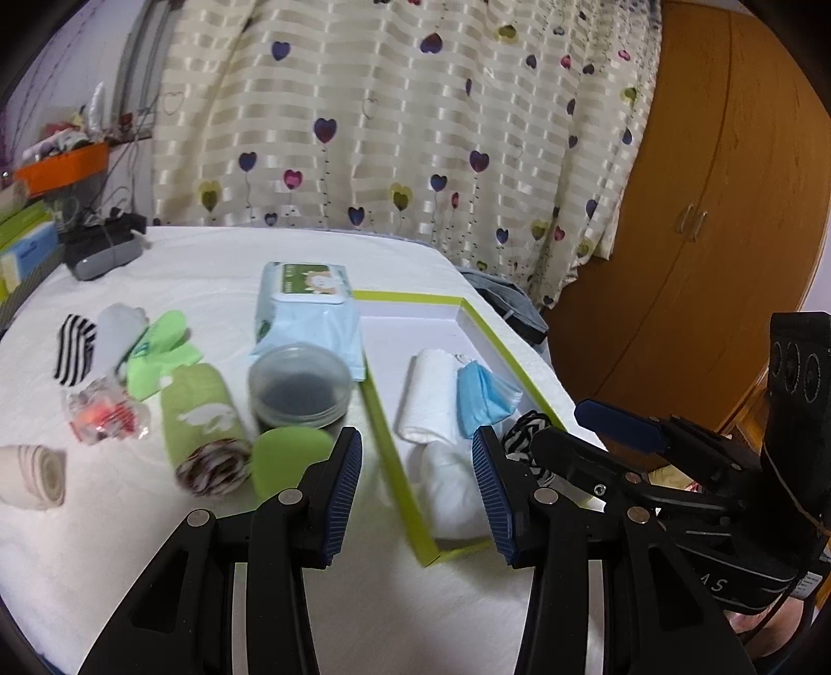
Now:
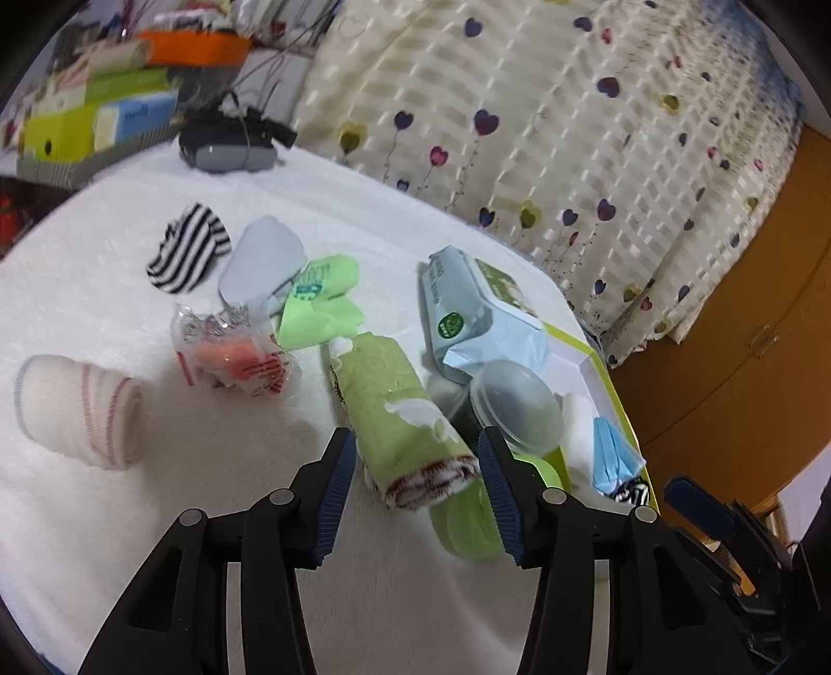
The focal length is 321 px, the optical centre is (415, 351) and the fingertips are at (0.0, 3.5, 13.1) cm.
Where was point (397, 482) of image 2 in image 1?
[178, 474]
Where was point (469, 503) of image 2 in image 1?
[252, 481]
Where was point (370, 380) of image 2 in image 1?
[170, 401]
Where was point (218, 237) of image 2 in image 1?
[88, 333]
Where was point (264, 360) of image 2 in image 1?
[113, 409]
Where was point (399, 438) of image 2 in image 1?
[183, 439]
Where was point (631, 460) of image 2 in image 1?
[503, 398]
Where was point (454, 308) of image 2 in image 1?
[262, 316]
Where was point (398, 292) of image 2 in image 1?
[235, 320]
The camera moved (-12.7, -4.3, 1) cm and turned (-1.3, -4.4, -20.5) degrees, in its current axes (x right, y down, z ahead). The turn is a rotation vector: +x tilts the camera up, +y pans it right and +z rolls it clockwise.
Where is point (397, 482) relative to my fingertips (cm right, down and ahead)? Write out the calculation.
In image 1: (178, 474)
Lens distortion: too large to triangulate
Depth by eye ~ 13.3 cm
Right of the camera ~ -0.8 cm
Down from the camera ~ 5.8 cm
Offset = (right, down, depth) - fingertips = (-0.8, 5.8, 13.3) - (0.0, 3.5, 13.1) = (-0.8, 2.3, 0.2) cm
Would the fingertips close on that exact spot? no
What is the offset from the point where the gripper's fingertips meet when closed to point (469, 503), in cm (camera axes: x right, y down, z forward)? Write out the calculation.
In image 1: (252, 481)
Lens distortion: too large to triangulate
Depth by eye ~ 15.3 cm
Right of the camera ~ 2.8 cm
Down from the camera ~ 7.9 cm
Offset = (right, down, depth) - fingertips = (2.8, 7.9, 15.3) - (0.0, 3.5, 13.1) = (2.8, 4.4, 2.2) cm
Would the fingertips close on that exact spot? no
